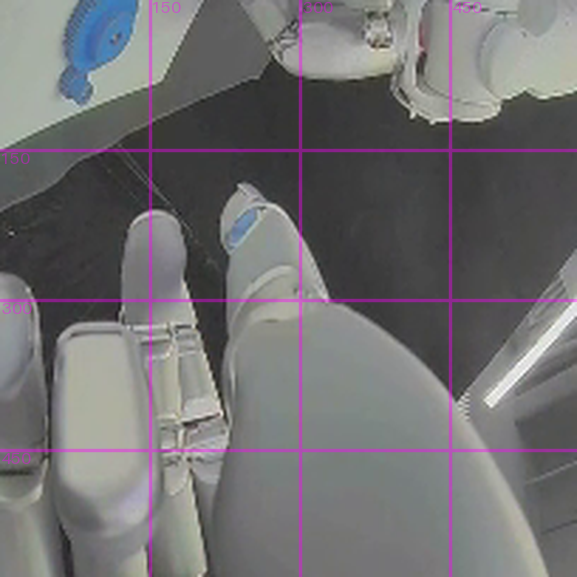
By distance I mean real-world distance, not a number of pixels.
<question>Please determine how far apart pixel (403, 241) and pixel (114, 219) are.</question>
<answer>81.7cm</answer>
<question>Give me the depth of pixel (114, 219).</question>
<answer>90.0cm</answer>
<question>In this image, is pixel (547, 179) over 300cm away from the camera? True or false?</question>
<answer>false</answer>
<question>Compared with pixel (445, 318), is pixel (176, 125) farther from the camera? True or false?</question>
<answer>false</answer>
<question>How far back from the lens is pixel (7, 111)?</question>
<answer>20.6cm</answer>
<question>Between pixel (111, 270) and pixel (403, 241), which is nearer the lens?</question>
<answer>pixel (111, 270)</answer>
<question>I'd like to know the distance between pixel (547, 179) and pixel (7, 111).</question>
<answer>139.4cm</answer>
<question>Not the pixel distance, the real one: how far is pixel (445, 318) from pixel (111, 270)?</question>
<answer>99.9cm</answer>
